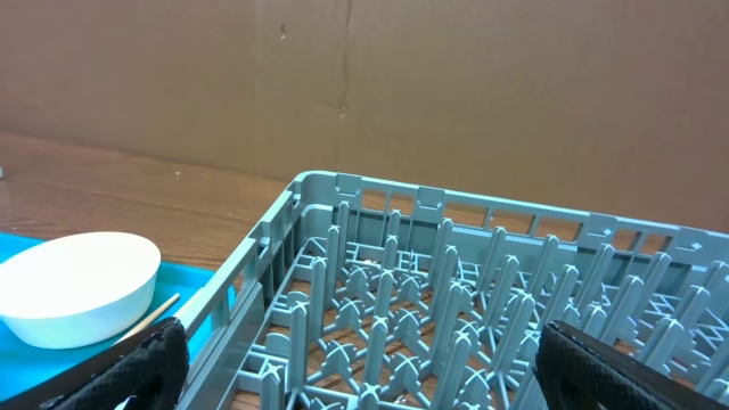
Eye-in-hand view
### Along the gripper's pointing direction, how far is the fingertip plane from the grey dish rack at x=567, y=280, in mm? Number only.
202

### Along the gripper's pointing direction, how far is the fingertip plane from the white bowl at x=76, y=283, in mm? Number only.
206

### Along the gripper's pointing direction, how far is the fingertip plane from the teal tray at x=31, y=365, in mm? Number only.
127

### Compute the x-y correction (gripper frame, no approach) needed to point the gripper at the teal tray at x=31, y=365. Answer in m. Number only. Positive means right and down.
(-0.250, 0.155)

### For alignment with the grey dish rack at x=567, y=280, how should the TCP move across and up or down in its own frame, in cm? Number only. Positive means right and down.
(18.5, 13.0)

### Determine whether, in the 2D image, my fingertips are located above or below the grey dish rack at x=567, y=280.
below

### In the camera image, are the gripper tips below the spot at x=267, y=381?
no

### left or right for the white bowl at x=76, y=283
left

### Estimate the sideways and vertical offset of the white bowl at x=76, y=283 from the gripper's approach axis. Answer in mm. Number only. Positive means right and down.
(-267, 138)

